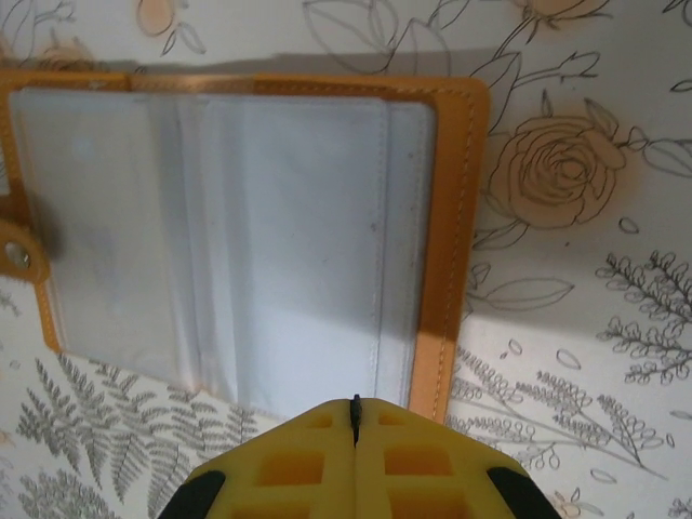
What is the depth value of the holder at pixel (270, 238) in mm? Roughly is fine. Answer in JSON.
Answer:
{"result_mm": 115}
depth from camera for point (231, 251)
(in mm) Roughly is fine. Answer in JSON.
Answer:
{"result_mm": 120}
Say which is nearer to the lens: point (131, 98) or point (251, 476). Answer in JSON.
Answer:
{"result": "point (251, 476)"}
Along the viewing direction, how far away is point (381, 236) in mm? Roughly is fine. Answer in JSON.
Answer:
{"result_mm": 104}
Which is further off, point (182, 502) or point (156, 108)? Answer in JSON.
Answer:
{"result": "point (156, 108)"}
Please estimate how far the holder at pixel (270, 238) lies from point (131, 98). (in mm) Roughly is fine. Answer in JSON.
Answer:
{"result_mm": 56}
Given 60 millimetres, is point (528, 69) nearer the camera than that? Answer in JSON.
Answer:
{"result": false}
